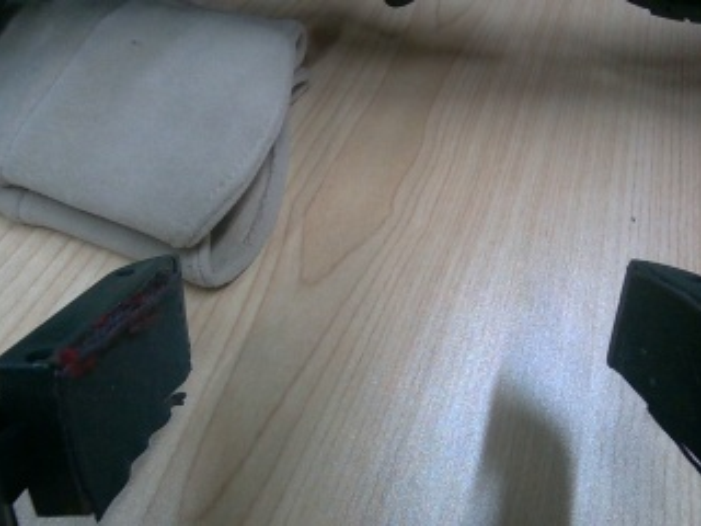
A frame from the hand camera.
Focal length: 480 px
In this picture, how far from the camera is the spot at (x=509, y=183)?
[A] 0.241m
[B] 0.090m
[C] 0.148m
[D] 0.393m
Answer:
[C]
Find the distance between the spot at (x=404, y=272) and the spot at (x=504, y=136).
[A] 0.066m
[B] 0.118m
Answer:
[A]
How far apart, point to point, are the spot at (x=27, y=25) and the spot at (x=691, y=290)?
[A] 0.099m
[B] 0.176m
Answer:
[B]
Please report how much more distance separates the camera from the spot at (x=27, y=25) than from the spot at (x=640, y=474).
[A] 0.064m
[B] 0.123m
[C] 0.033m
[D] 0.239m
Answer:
[C]
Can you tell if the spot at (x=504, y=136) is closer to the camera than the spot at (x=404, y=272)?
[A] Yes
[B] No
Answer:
[B]
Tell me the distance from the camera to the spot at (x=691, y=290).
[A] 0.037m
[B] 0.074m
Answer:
[B]
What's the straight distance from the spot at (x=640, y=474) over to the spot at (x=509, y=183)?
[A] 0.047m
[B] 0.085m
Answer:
[B]
